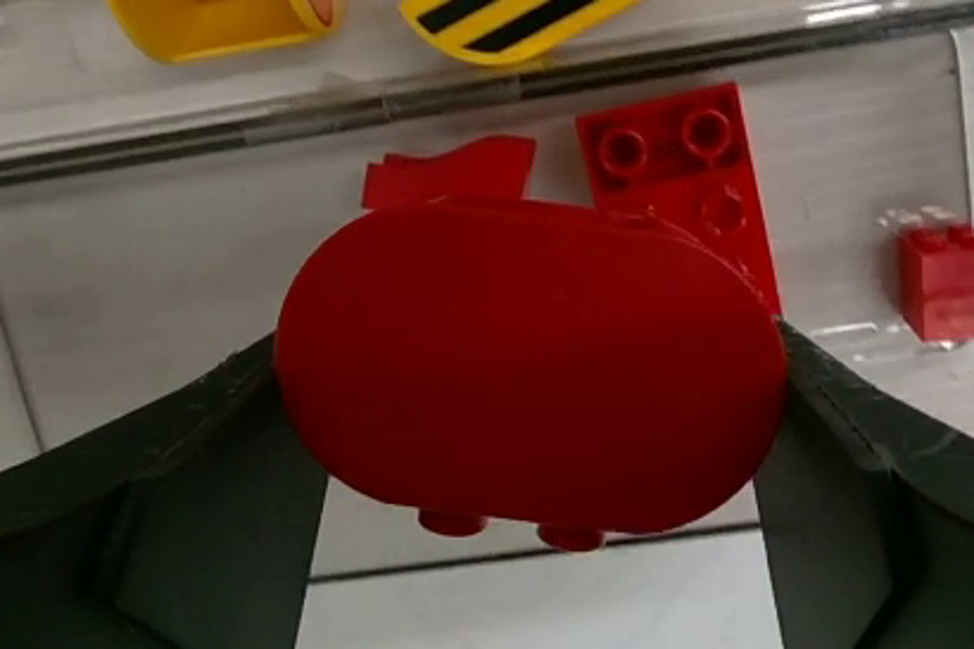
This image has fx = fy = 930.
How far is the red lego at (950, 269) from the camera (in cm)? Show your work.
Physical size ≈ 2.4 cm
Endpoints: (950, 227), (950, 341)
Apparent size = 341 - 227 = 114 px
Distance = focal length · physical size / apparent size = 930 · 2.4 / 114 = 19.6 cm
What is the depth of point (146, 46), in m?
0.16
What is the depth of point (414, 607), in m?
0.23
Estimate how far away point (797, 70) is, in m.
0.19
